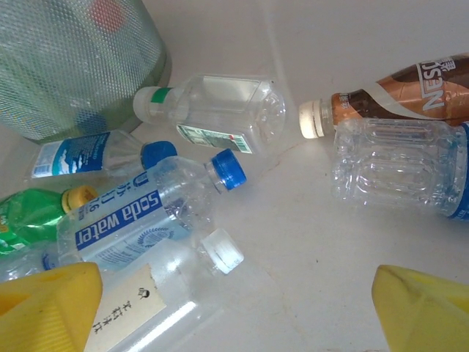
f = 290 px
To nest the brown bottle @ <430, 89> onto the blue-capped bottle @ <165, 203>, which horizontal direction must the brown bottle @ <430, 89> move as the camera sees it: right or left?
left
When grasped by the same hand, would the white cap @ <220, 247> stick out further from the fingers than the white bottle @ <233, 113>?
no
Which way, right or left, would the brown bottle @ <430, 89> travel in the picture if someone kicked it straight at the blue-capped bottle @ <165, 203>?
left
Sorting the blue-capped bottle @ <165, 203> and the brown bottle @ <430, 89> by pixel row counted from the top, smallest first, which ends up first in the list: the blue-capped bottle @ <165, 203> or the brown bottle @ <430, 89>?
the brown bottle
